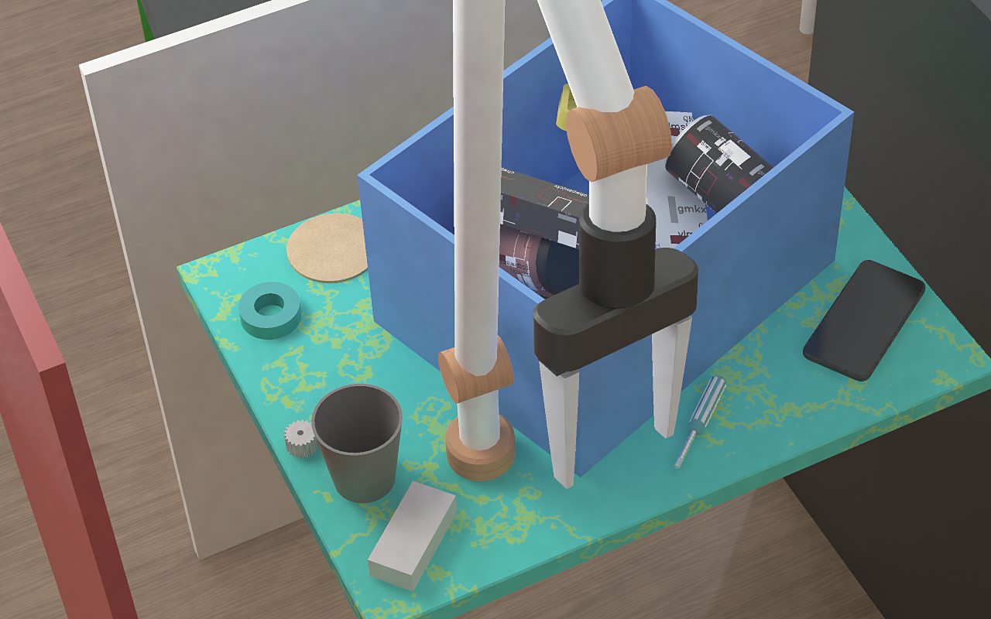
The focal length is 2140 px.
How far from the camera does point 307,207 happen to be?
8.862 ft

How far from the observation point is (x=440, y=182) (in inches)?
86.96

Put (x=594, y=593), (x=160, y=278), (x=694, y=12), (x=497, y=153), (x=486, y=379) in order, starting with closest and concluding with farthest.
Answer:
(x=497, y=153)
(x=486, y=379)
(x=160, y=278)
(x=594, y=593)
(x=694, y=12)

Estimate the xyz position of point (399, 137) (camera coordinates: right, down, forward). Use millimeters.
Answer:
(-120, -216, 2688)

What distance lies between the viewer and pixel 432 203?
2.218 m

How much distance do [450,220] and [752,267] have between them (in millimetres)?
326

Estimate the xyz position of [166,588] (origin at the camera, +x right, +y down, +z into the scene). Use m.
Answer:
(-0.472, 0.400, 3.076)

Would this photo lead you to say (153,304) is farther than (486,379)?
Yes

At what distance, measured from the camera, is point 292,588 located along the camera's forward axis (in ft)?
10.069

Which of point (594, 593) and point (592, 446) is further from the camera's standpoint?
point (594, 593)

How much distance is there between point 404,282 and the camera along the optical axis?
216.7cm

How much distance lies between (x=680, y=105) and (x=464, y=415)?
1.566 feet

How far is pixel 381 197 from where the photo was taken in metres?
2.097

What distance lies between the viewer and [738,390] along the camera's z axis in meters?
2.195

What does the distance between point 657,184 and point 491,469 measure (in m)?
0.359

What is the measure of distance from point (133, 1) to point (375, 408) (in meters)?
2.011

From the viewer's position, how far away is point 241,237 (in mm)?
2684
